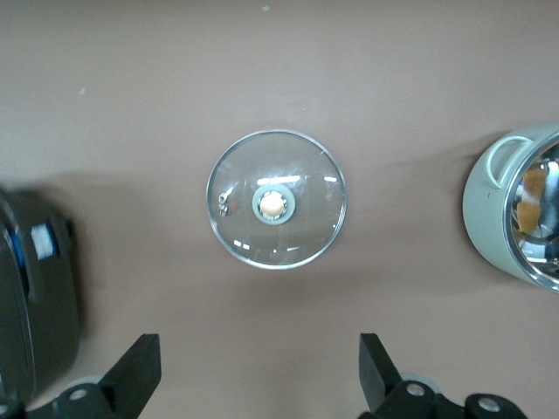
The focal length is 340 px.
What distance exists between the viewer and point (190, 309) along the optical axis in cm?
61.9

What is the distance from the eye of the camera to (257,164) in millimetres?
575

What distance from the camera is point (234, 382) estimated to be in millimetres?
634

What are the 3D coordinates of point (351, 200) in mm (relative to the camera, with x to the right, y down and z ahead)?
(118, -22, 577)

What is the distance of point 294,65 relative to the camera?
55.1 cm

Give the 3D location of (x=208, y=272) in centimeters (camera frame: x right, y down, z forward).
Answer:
(-13.3, 10.7, 60.7)

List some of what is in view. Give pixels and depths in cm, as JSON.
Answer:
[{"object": "lid", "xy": [275, 199], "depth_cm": 54.4}, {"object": "pot", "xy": [497, 226], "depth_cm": 45.0}]

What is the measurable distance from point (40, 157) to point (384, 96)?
0.604 m

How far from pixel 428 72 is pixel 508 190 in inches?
9.25

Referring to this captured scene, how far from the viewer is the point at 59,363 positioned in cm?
54.0

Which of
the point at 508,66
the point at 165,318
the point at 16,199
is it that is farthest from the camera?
the point at 165,318

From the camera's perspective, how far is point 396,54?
541 mm

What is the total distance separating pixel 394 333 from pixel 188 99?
0.544 meters

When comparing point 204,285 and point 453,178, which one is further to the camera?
point 204,285

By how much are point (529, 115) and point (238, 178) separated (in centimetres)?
48.7

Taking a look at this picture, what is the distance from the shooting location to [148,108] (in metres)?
0.573

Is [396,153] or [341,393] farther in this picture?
[341,393]

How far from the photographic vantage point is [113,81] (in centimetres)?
57.0
